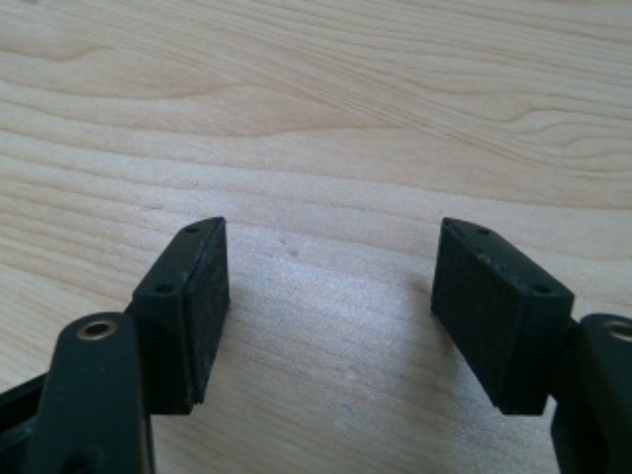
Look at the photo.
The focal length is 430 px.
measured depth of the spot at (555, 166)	13cm.
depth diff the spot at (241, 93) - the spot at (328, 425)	5cm.
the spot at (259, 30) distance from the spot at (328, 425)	14cm.
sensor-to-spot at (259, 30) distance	16cm.
